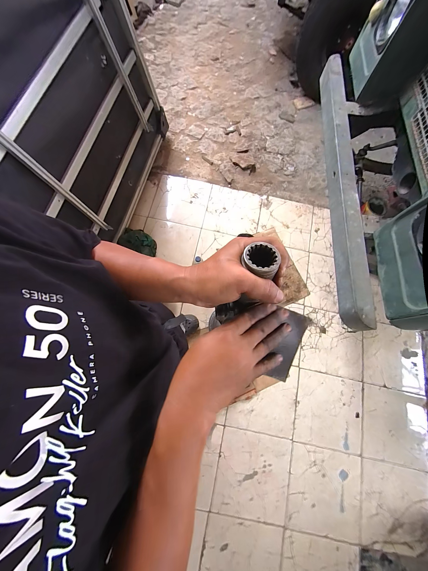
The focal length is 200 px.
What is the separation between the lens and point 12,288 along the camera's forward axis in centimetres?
15.0

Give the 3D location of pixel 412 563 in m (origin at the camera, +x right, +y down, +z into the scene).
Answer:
(0.945, 1.322, 0.962)

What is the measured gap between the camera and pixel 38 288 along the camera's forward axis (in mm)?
168

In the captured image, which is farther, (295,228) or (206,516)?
(295,228)

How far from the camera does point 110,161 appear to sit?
118.1 cm

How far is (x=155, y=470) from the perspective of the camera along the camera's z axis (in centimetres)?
19.8

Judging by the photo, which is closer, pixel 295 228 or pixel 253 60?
pixel 295 228

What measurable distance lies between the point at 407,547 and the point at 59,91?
266.7 centimetres

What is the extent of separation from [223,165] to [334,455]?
2.090 metres

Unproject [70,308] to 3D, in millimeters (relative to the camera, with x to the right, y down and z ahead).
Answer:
(-130, 21, 183)

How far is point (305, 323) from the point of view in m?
0.286

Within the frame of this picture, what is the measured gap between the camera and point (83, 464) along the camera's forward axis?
15.1cm

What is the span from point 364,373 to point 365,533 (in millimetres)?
763

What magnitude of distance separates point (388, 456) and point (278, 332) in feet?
5.054

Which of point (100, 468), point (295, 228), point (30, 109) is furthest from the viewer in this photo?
point (295, 228)

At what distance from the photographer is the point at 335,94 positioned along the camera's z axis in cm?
112.2

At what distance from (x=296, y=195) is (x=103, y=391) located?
1.792 metres

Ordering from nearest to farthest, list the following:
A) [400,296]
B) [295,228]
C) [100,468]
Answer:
[100,468], [400,296], [295,228]

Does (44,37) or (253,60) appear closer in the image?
(44,37)

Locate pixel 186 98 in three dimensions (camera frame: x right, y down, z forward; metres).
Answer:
(-0.253, -1.691, 1.828)

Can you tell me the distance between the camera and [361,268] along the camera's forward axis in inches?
32.12

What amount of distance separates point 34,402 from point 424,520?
6.054 ft

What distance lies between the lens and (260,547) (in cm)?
103.8
